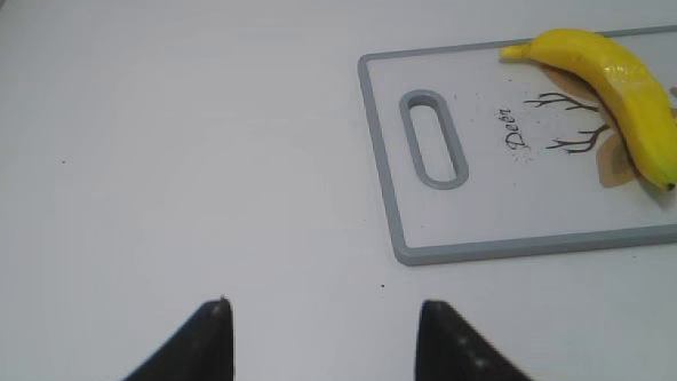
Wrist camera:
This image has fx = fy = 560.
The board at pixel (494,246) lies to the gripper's right.
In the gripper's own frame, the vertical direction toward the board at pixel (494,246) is down.
